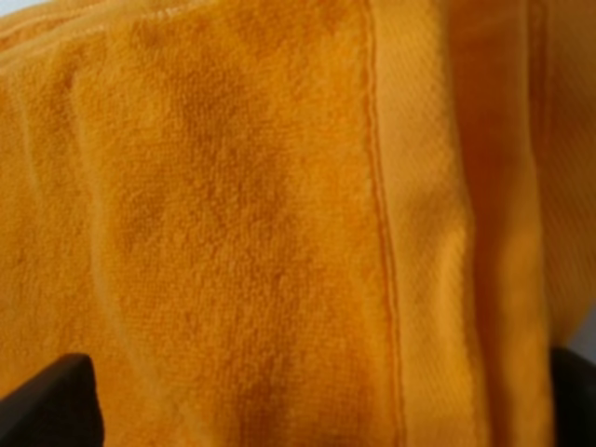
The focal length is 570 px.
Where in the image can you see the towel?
(232, 233)

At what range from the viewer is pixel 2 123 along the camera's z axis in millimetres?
196

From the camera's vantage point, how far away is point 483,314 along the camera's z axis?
0.358 feet

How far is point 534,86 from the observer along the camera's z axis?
0.109m

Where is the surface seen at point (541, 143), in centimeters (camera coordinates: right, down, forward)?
(4.6, -1.6, 11.0)

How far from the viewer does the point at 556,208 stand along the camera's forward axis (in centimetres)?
11.0

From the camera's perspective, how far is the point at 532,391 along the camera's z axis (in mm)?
105

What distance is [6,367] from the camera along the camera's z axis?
19.8cm

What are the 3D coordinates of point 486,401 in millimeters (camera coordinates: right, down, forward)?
(35, 33, 108)

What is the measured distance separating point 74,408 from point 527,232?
0.093 m

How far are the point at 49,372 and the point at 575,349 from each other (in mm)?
99

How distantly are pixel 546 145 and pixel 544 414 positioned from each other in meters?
0.050

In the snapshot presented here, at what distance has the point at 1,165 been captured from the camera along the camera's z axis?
0.198 meters

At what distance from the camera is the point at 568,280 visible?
11.0cm
